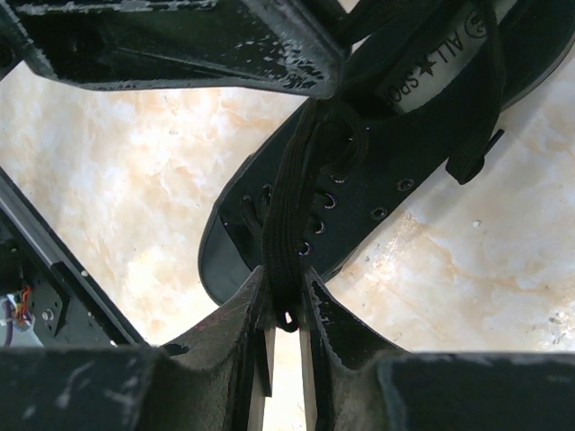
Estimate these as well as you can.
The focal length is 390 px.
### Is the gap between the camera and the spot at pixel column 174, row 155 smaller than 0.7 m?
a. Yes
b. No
a.

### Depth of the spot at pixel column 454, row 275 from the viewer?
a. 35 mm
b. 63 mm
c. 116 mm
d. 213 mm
d.

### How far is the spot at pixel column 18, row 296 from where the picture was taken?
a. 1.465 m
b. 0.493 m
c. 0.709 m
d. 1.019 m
b.

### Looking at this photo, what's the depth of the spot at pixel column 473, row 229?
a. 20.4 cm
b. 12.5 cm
a.

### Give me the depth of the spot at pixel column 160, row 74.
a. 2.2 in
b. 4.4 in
b.

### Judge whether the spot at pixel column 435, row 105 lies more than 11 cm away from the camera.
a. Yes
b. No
a.

